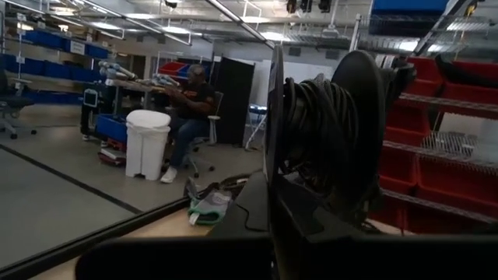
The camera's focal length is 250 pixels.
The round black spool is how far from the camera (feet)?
Approx. 0.4 feet
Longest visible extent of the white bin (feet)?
Approx. 2.4 feet
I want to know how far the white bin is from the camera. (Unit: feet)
Approx. 8.8 feet
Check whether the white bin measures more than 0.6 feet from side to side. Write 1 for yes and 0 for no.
1
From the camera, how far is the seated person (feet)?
Approx. 9.9 feet
